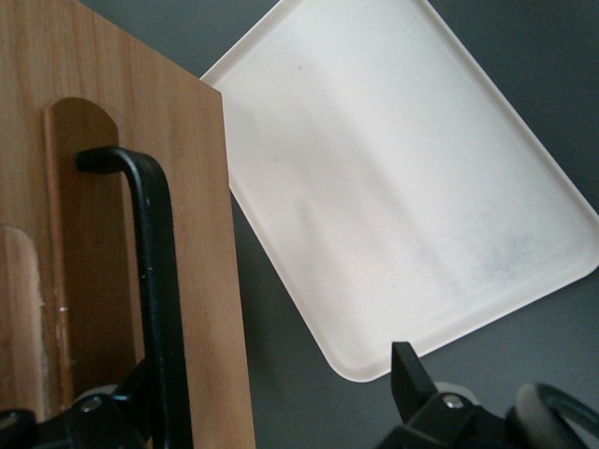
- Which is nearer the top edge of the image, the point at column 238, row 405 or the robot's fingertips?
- The robot's fingertips are closer to the top edge than the point at column 238, row 405.
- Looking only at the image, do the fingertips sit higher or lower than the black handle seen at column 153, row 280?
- The fingertips are lower in the image.
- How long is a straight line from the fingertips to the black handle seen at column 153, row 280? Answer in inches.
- About 2.5in from the black handle seen at column 153, row 280.
